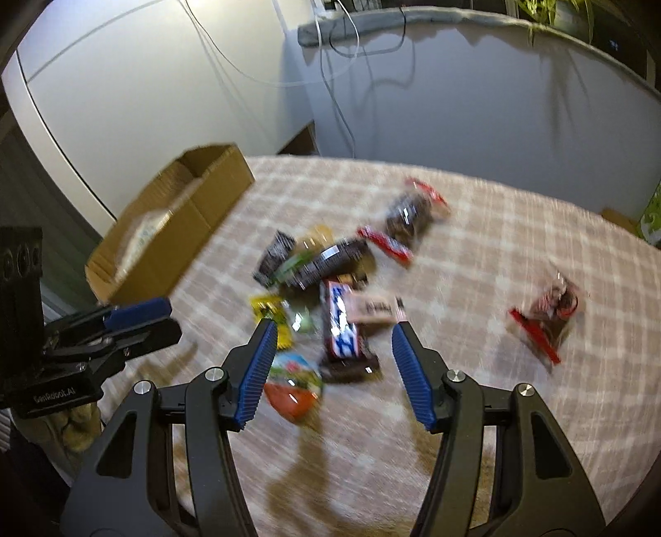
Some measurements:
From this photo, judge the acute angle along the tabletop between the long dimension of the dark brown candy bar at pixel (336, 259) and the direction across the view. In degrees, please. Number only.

34

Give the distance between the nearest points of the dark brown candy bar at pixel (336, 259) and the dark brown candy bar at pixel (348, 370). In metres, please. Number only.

0.054

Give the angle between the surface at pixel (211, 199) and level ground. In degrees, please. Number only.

85

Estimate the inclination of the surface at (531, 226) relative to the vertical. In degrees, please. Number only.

90

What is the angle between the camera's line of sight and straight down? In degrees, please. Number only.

37

